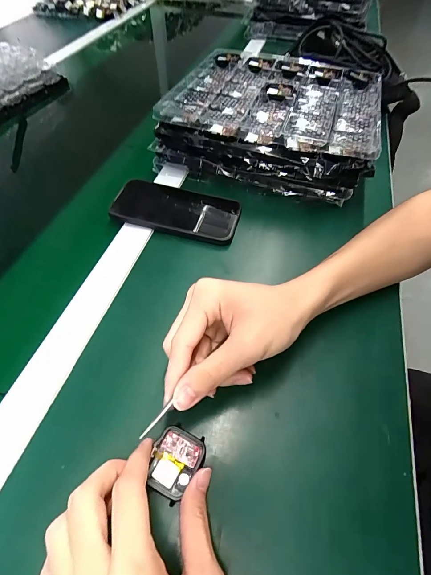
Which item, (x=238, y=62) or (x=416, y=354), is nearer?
(x=238, y=62)

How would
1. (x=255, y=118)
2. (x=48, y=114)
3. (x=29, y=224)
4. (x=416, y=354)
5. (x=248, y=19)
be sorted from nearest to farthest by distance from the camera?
(x=255, y=118) < (x=29, y=224) < (x=48, y=114) < (x=248, y=19) < (x=416, y=354)

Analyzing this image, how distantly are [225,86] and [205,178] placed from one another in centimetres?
15.1

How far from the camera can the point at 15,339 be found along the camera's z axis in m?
0.576

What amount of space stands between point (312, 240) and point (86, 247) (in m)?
0.380

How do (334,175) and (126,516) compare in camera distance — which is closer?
(126,516)

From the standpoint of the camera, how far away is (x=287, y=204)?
0.432m

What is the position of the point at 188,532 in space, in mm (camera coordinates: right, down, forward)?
(-17, 156, 197)

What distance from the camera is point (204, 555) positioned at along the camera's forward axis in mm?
186

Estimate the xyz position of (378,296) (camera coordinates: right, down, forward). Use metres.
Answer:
(0.171, 0.010, 0.325)

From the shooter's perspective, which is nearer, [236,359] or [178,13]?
[236,359]

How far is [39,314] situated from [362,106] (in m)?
0.636

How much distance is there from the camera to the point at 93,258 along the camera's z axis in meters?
0.559

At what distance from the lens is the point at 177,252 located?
381 mm

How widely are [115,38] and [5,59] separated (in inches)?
30.28

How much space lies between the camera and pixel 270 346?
23.8 cm

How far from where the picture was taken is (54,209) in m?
0.502

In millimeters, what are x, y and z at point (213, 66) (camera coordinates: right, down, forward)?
(-3, -364, 511)

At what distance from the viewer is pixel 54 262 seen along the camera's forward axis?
1.809 feet

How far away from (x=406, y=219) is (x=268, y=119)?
21.9 centimetres

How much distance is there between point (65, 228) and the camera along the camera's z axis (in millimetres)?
521

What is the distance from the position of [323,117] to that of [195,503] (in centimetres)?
45.8

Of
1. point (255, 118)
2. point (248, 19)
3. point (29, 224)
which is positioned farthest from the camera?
point (248, 19)
